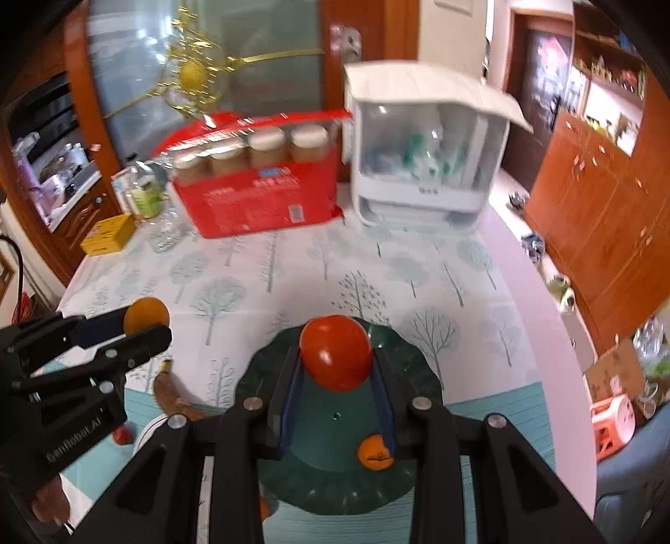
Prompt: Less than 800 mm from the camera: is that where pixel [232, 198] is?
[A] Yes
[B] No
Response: [A] Yes

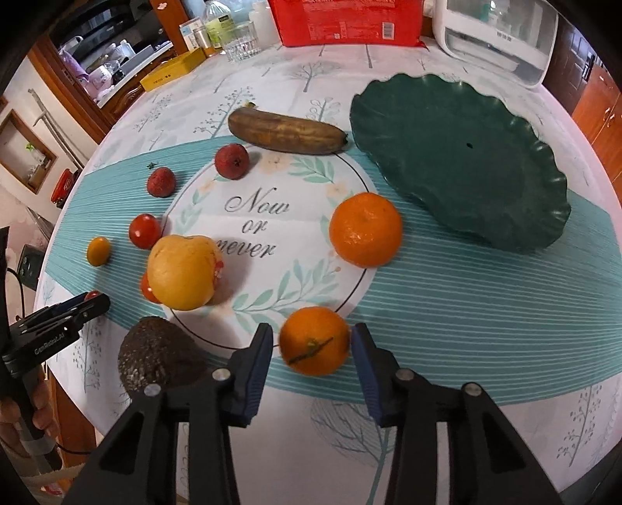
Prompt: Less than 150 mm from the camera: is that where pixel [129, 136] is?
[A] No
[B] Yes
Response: [A] No

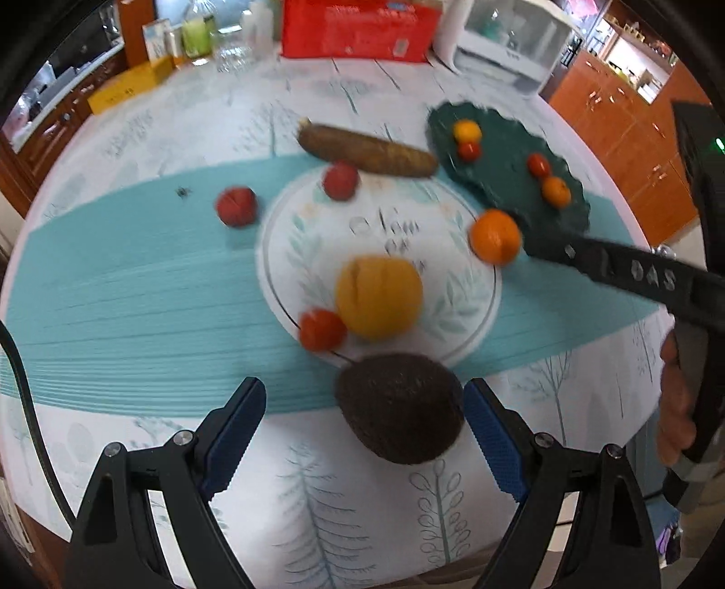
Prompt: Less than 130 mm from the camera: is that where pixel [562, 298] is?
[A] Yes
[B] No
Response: [B] No

